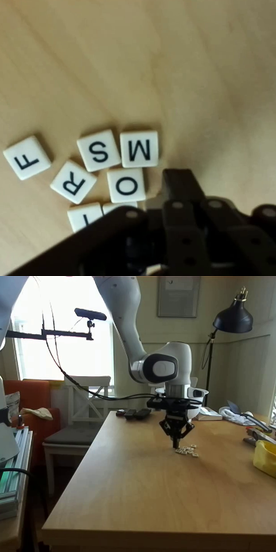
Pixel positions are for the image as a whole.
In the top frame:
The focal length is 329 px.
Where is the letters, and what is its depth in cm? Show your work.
Position in the image: (74, 181)
Opposite edges: (59, 172), (88, 192)
Span in the image = sqrt((88 - 59)^2 + (192 - 172)^2) = 35 px
True span ≈ 1.9 cm
Depth = focal length * true span / span in the image = 329 * 1.9 / 35 = 17.9 cm
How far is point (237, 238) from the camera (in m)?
0.099
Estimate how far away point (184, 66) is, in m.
0.154
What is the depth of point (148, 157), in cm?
16.5
